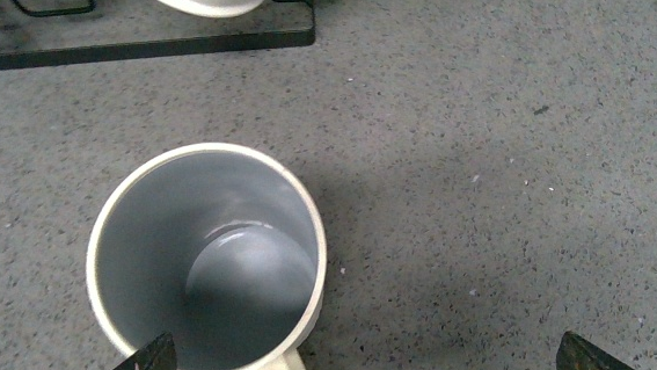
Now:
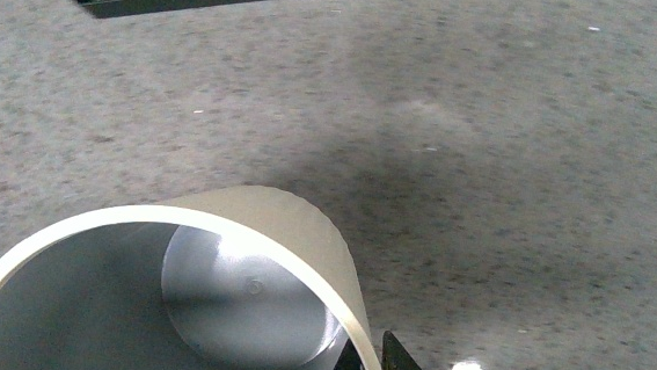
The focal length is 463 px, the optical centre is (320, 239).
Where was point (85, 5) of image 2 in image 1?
out of view
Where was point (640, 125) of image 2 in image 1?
[386, 141]
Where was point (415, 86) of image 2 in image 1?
[224, 119]
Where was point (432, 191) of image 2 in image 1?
hidden
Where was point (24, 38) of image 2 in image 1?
out of view
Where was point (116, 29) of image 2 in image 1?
out of view
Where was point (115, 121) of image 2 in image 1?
out of view
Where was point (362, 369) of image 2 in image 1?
on the gripper
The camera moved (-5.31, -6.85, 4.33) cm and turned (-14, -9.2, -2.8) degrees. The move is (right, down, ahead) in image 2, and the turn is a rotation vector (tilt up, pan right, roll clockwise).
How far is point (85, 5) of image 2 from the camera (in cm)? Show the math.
Match in image 1: out of view, so can't triangulate
Depth: about 23.2 cm
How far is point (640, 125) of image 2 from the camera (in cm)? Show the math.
Match in image 1: (386, 141)
Lens distortion: small
Corrected for the turn = (386, 141) rotated by (14, 9.2, 2.8) degrees = (483, 13)
Shift in x = 483 - 640 = -157 px
Pixels from centre = 483 - 320 = 163 px
Depth = (focal length * move right - pixels from centre * move ahead) / shift = (463 * (-5.31) - 163 * 4.33) / (-157) = (-2458.53 - 705.79) / (-157) = -3164.32 / (-157) = 20.2 cm
